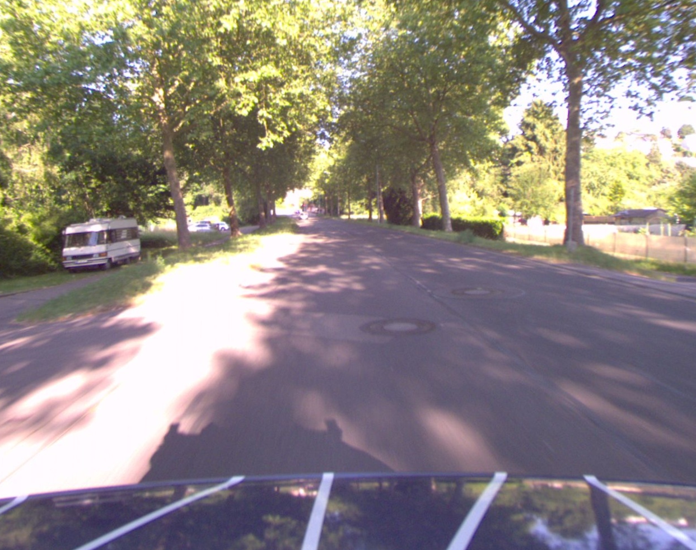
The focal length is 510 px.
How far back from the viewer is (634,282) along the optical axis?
423 inches

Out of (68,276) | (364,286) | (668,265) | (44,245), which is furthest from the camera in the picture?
(44,245)

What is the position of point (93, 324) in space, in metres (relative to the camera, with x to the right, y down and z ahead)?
(-4.76, 0.88, 9.49)

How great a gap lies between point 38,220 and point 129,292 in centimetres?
2060

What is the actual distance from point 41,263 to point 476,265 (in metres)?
22.7

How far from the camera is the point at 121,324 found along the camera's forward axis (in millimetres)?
8830

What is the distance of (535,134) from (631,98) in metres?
49.5

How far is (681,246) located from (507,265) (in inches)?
459

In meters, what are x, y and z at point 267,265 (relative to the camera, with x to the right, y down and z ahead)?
(-2.59, -0.36, 16.25)

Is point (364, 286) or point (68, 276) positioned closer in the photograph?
point (364, 286)

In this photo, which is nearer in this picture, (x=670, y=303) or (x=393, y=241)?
(x=670, y=303)

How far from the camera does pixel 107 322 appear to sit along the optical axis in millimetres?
9221

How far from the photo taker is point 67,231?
25295 millimetres

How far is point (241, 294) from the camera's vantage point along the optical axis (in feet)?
36.3

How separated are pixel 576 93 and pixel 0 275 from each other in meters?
25.4

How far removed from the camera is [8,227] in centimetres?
2369

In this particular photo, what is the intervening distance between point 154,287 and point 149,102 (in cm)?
1420

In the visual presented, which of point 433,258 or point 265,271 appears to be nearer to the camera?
point 265,271

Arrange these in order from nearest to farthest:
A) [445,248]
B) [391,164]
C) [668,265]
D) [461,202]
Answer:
[445,248]
[668,265]
[391,164]
[461,202]

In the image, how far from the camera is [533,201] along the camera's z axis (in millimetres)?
49938

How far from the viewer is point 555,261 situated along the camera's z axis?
1370 cm

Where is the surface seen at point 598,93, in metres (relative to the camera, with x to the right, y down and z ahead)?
(9.20, -6.72, 18.52)

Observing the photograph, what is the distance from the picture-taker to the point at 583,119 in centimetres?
1925
